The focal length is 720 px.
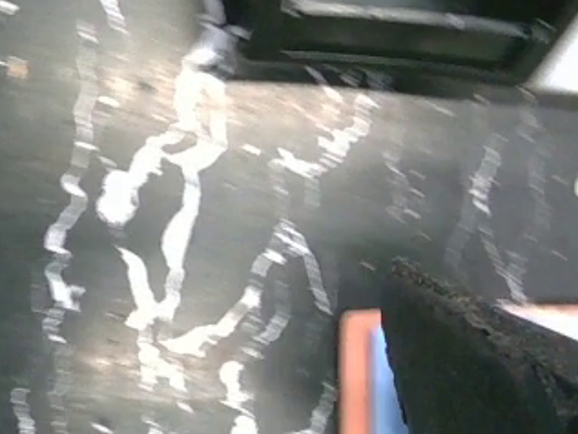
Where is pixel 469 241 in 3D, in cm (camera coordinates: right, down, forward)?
(7.7, 1.0, 32.6)

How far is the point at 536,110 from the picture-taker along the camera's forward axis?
0.333 metres

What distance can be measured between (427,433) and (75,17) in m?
0.207

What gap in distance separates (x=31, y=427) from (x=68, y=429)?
0.56 inches

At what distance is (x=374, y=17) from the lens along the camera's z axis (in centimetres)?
25.3

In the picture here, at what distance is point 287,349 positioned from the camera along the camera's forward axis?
11.89 inches

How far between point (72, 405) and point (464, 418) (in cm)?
20.1

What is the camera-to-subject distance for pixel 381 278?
313 millimetres

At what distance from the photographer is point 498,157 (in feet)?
1.077

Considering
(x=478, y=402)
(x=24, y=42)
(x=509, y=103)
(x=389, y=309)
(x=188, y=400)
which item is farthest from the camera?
(x=509, y=103)

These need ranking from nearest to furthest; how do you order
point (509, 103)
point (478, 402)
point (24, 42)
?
point (478, 402), point (24, 42), point (509, 103)

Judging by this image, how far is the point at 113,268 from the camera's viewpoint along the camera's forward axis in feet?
0.908

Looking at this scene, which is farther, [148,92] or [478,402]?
[148,92]

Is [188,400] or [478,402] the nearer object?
[478,402]

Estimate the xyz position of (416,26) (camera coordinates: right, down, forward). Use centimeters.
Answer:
(4.5, -6.8, 26.1)

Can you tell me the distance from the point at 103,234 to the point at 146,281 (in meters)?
0.026

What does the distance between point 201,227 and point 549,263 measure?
15.9cm

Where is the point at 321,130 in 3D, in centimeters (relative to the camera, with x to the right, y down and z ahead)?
(1.3, -3.6, 30.1)

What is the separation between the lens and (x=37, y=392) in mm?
270

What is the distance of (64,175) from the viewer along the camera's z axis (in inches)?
10.56

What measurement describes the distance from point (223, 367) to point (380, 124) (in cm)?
12.0

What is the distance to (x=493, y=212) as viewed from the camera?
32.9cm

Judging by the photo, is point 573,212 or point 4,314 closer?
point 4,314
